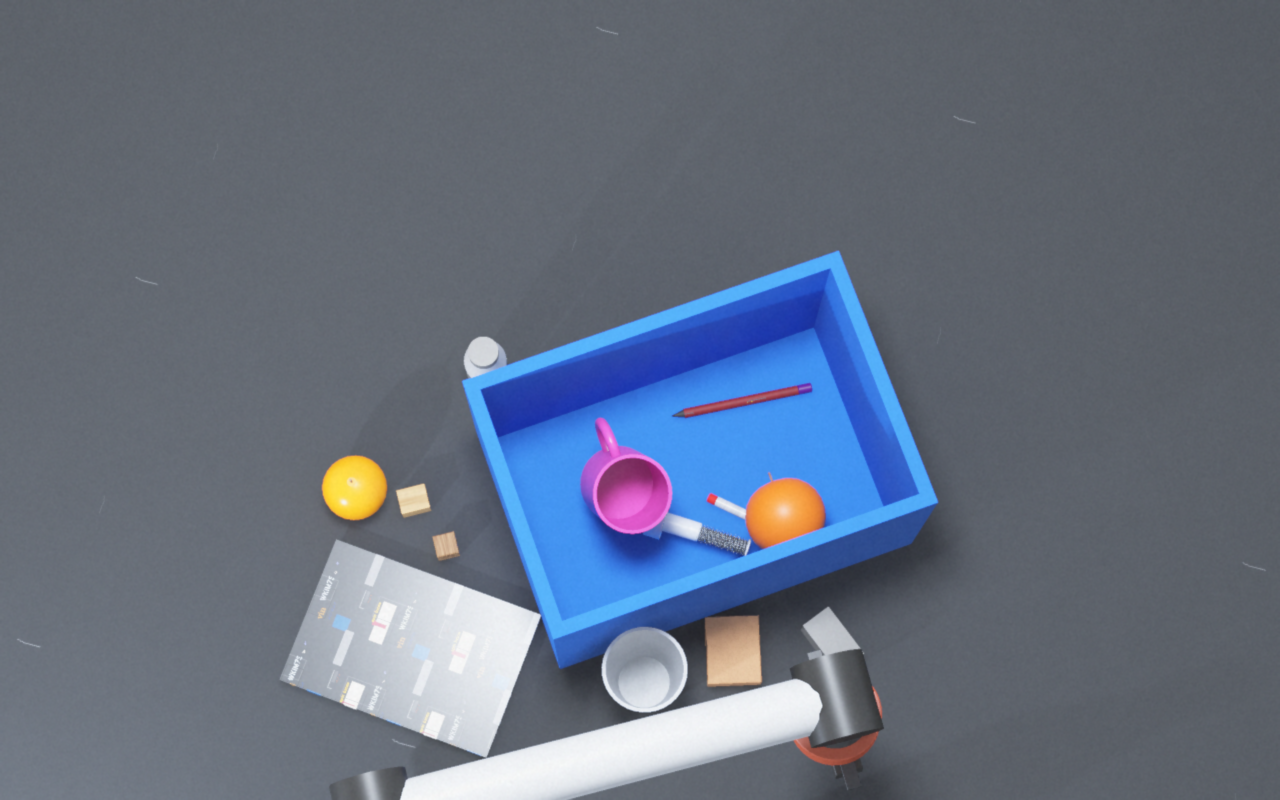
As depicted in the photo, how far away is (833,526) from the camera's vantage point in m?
2.24

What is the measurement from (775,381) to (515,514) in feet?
1.25

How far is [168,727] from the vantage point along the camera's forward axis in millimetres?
2414

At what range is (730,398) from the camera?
2492mm

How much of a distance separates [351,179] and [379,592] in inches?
17.51

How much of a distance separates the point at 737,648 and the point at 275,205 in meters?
0.68

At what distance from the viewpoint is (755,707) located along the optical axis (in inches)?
79.04

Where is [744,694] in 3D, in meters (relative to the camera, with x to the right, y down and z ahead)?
(0.088, 0.247, 2.021)

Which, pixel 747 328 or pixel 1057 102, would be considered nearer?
pixel 747 328

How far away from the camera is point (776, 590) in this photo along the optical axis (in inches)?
95.99

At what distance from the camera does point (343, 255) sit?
8.298 ft

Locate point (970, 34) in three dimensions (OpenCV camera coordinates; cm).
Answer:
(35.5, -39.3, 259.0)

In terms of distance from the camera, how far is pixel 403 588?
243.6 cm

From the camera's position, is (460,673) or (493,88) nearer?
(460,673)

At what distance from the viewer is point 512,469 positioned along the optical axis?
8.115 feet

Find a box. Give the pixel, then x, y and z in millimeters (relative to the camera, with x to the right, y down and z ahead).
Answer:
[733,650], at (94, 251, 2412)

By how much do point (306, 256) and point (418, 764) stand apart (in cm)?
54.5

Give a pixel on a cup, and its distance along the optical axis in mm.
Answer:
[644, 669], 2425 mm
